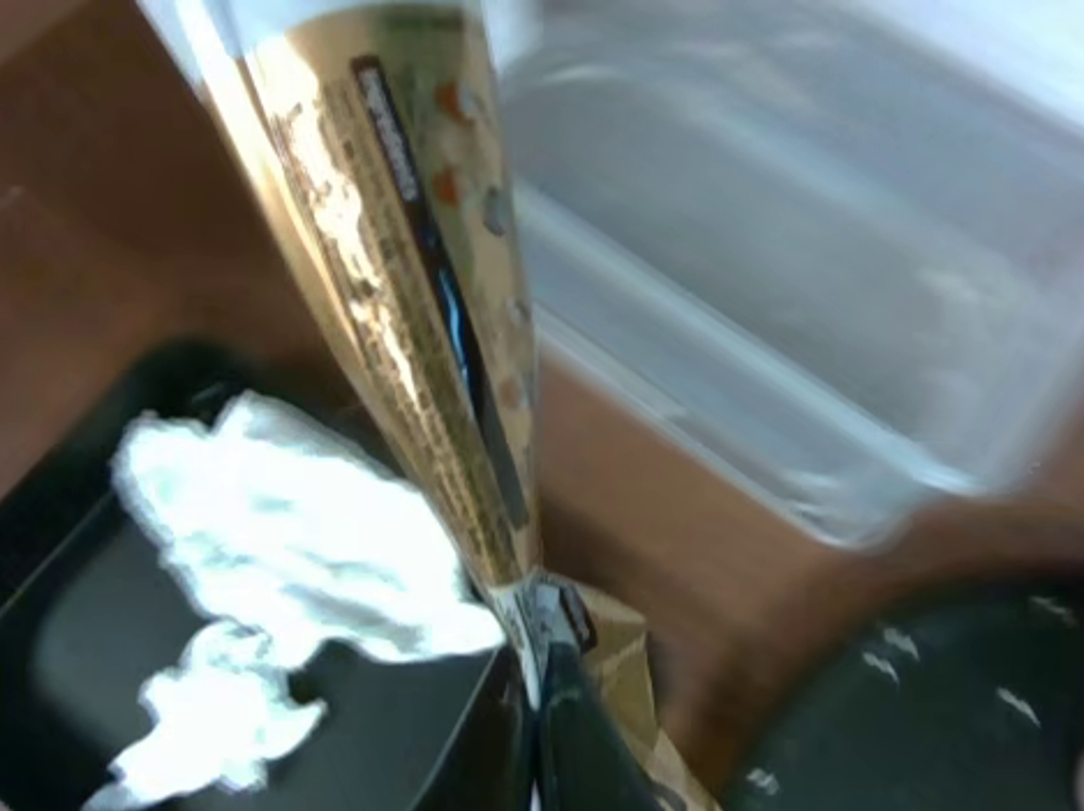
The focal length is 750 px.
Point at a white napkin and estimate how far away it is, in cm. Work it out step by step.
Position in the image: (303, 541)
Opposite edges: (125, 440), (303, 738)
Size in the image = √((303 − 125)² + (738 − 440)²) = 347 px
Physical size ≈ 15.7 cm
Distance = focal length × physical size / size in the image = 750 × 15.7 / 347 = 33.9 cm
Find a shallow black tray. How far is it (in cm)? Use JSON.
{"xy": [26, 638], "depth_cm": 32.8}
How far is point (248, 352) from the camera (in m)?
0.39
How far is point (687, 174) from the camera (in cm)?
42.9
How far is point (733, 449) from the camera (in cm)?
36.6
